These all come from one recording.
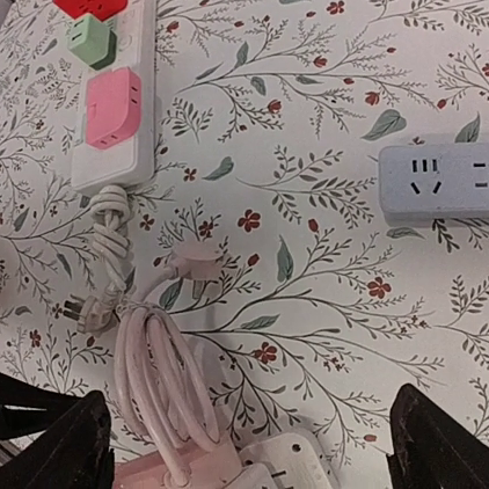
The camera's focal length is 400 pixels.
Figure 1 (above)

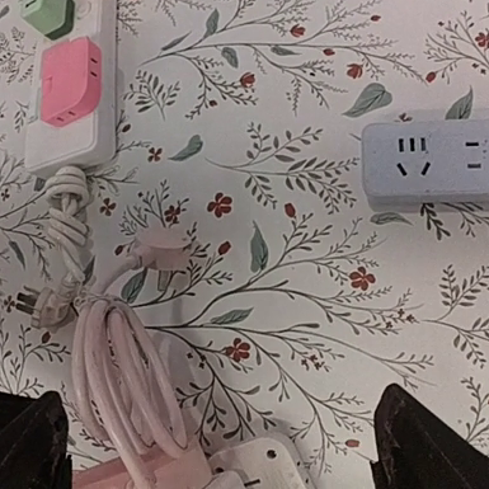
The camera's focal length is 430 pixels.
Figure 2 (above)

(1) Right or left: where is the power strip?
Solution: left
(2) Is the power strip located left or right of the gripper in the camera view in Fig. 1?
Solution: left
